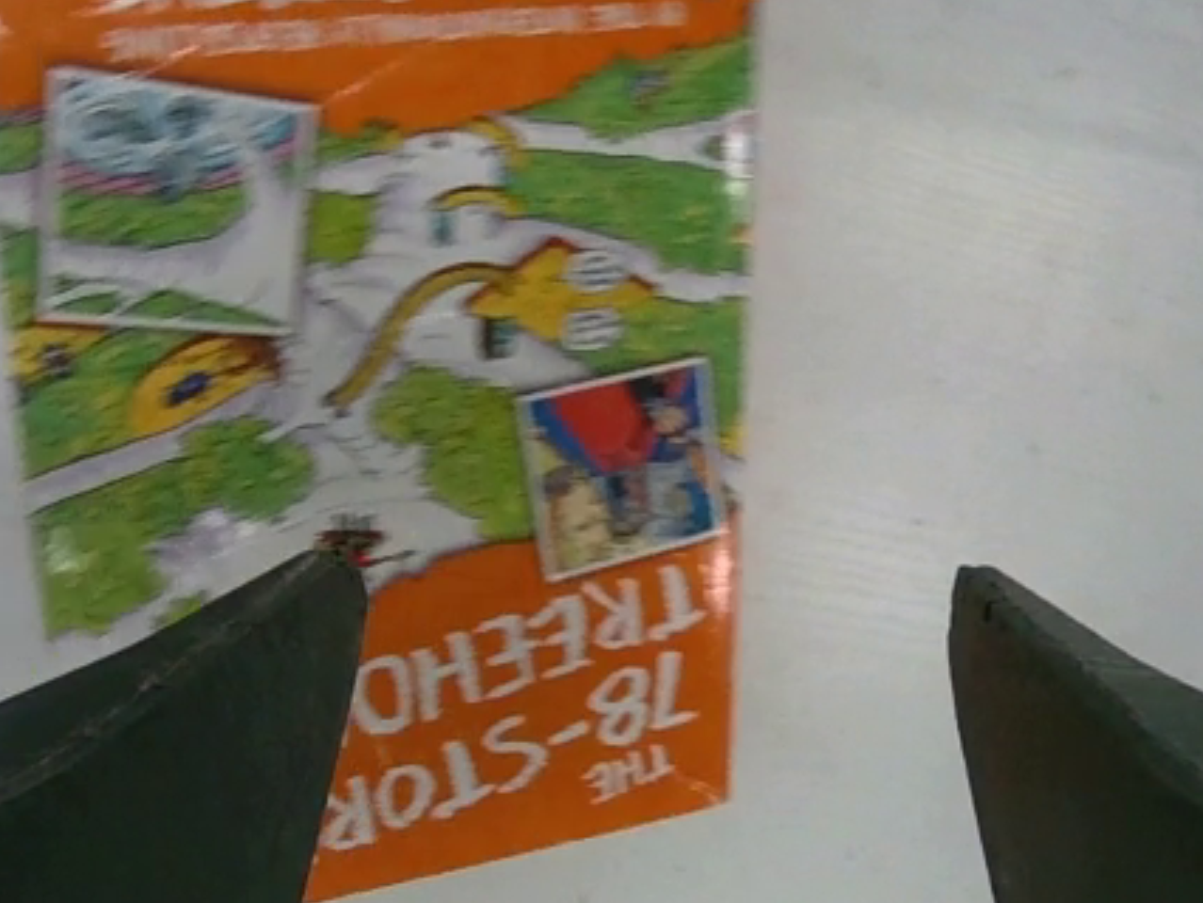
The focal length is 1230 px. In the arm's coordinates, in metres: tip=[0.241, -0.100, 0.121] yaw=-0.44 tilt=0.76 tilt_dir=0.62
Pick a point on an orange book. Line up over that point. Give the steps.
Orange book: at (360, 15)
Going straight down, the gripper lands at: (468, 437)
Offset right in the image ≈ -0.017 m
Offset up in the image ≈ 0.073 m
Image right, in the arm's axes = (cos(yaw), sin(yaw)) = (cos(-0.44), sin(-0.44)) = (0.905, -0.426)
Image up, in the arm's axes = (-sin(yaw), cos(yaw)) = (0.426, 0.905)
Move = offset right · image right + offset up · image up = -0.017 · (0.905, -0.426) + 0.073 · (0.426, 0.905) = (0.016, 0.073) m
New position = tip + move = (0.241, -0.100) + (0.016, 0.073) = (0.257, -0.027) m
Distance to move = √(0.016² + 0.073²) = 0.075 m
Lined up before the move (within 0.02 m)? 0.075 ≥ 0.02, so no
